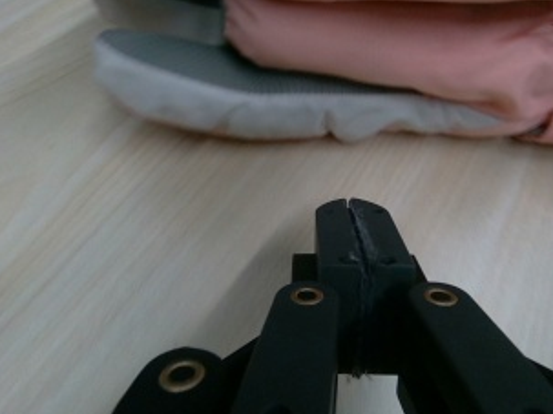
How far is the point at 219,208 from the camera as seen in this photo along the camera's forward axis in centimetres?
12.3

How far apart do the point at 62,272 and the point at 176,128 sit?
0.055 meters

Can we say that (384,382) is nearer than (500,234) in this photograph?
Yes

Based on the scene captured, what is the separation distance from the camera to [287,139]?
136 millimetres

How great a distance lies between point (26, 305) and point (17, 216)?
0.087ft

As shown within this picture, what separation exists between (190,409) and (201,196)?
0.259 feet

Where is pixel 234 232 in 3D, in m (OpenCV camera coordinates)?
(-0.012, 0.008, 0.120)

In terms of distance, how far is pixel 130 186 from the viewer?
125 millimetres

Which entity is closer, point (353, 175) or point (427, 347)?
point (427, 347)

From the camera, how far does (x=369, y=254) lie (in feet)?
0.259

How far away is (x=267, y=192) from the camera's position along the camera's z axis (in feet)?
0.416

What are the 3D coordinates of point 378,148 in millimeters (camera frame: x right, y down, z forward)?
(36, -20, 137)

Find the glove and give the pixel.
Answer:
(438, 51)

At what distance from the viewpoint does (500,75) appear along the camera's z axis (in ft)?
0.383

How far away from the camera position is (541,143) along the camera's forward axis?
5.58 inches

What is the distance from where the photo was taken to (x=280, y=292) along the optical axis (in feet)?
0.234

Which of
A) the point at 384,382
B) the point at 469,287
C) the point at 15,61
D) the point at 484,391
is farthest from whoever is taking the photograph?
the point at 15,61

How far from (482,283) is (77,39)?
0.163 metres
